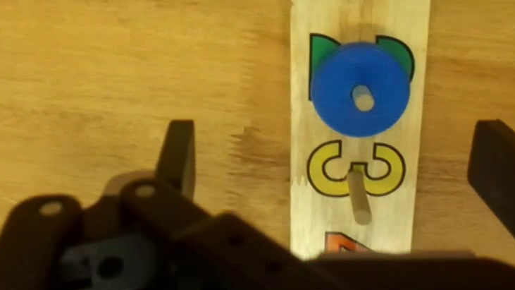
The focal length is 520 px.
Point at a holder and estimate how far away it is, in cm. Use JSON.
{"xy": [334, 12], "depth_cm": 20.8}
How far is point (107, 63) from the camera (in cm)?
22.9
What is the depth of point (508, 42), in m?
0.210
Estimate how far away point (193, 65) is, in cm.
22.5
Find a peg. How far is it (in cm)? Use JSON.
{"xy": [362, 98], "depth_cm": 19.9}
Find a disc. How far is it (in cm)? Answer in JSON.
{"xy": [334, 85], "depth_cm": 20.2}
